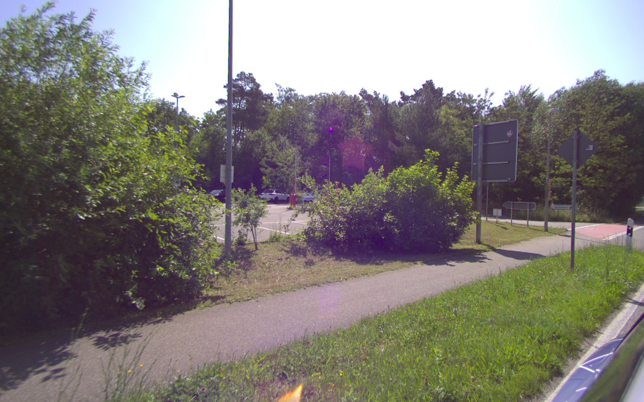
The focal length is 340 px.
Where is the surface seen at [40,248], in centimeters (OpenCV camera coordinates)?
(-386, 62, 462)

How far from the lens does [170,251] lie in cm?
538

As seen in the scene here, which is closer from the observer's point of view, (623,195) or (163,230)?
(163,230)

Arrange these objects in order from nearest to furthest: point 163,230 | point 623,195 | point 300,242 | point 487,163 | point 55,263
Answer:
point 55,263
point 163,230
point 300,242
point 487,163
point 623,195

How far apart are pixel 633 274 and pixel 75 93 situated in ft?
32.1

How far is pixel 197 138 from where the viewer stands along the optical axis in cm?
6661

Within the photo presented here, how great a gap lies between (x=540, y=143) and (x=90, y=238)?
4383cm

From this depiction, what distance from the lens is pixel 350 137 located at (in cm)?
4051

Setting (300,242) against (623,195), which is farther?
(623,195)

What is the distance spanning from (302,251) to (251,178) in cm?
3763

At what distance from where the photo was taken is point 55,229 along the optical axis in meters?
3.93

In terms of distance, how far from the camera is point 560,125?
31.9 meters

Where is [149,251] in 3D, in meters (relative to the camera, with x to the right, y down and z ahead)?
(-2.90, 0.82, 5.68)

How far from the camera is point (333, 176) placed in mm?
40508

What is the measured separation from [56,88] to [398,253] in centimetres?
921

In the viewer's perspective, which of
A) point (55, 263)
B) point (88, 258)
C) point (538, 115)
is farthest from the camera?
point (538, 115)

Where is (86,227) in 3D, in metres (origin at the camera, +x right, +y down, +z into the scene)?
(-3.06, 0.33, 4.39)

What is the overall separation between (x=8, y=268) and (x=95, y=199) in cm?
116

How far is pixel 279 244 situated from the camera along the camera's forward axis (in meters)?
10.1

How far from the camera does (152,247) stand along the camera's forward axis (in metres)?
5.47

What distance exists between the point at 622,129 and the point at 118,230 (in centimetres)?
4416

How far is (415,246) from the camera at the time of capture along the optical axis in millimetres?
11725

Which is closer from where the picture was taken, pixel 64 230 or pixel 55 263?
pixel 55 263
